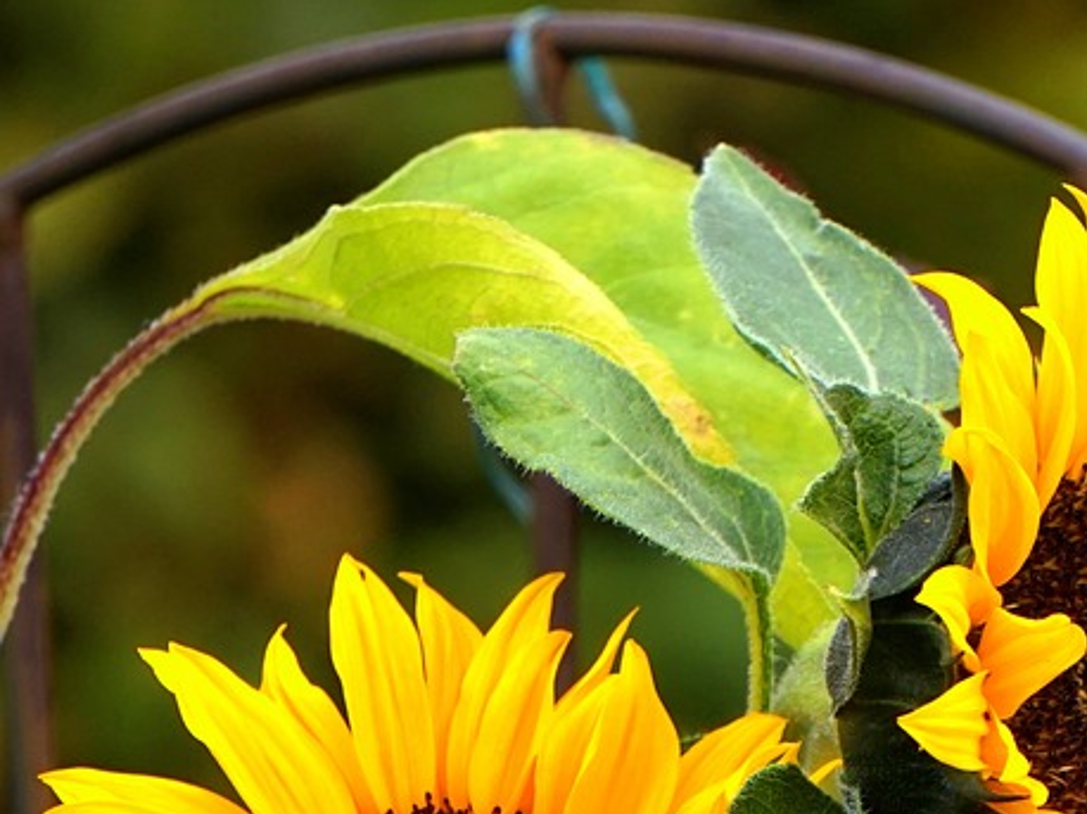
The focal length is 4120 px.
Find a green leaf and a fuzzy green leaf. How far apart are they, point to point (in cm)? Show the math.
Green leaf: at (440, 290), depth ≈ 70.3 cm
Fuzzy green leaf: at (615, 449), depth ≈ 62.7 cm
Difference across the image ≈ 4.6 cm
Depth difference = 70.3 - 62.7 = 7.6 cm
Straight-line distance = √(difference across the image² + depth difference²) = √(4.6² + 7.6²) = 8.9 cm
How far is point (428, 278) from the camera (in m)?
0.70
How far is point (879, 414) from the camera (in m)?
0.61
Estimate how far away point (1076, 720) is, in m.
0.64
